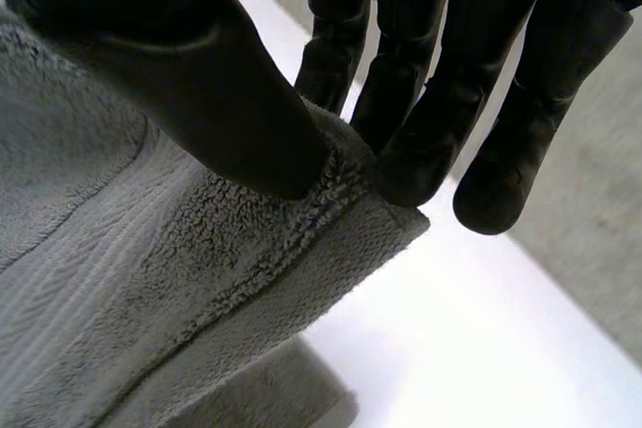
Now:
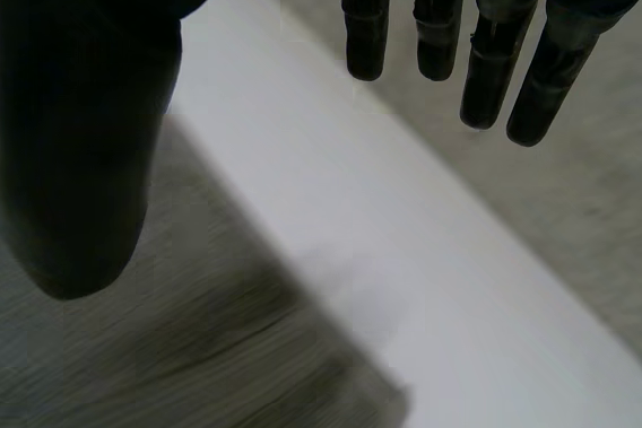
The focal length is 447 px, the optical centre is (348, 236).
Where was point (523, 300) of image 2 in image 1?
[517, 313]
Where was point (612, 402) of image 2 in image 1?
[605, 422]
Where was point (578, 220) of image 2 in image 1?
[585, 233]
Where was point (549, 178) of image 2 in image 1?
[556, 189]
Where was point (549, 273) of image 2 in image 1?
[556, 287]
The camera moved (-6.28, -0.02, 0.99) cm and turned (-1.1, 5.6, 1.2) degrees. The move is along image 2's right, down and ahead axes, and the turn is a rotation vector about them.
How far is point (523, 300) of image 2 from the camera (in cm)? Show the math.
Same point in image 1: (517, 313)
Lens distortion: small
Without the rotation = (517, 313) rotated by (1.1, -5.6, -1.2) degrees = (470, 299)
Disparity in x = 470 - 523 = -53 px
Pixels from centre = 470 - 348 = 122 px
Depth = (focal length · move right - pixels from centre · move ahead) / disparity = (447 · (-6.28) - 122 · 0.99) / (-53) = (-2807.16 - 120.78) / (-53) = -2927.94 / (-53) = 55.2 cm
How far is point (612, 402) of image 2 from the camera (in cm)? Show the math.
Same point in image 1: (605, 422)
Lens distortion: small
Without the rotation = (605, 422) rotated by (1.1, -5.6, -1.2) degrees = (552, 399)
Disparity in x = 552 - 612 = -60 px
Pixels from centre = 552 - 348 = 204 px
Depth = (focal length · move right - pixels from centre · move ahead) / disparity = (447 · (-6.28) - 204 · 0.99) / (-60) = (-2807.16 - 201.96) / (-60) = -3009.12 / (-60) = 50.2 cm
